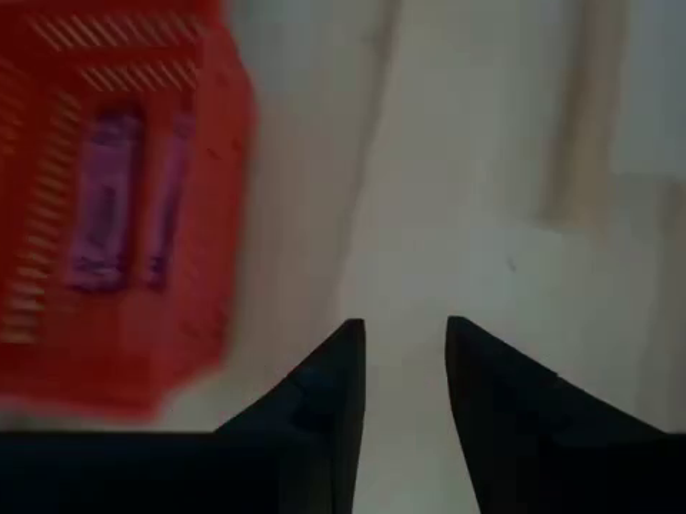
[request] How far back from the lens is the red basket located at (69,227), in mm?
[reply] 215
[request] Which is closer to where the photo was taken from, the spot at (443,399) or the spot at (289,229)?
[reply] spot at (443,399)
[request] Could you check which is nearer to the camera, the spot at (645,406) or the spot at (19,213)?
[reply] spot at (645,406)
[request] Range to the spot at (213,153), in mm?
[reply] 165
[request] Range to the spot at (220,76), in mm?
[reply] 165
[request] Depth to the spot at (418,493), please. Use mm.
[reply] 164
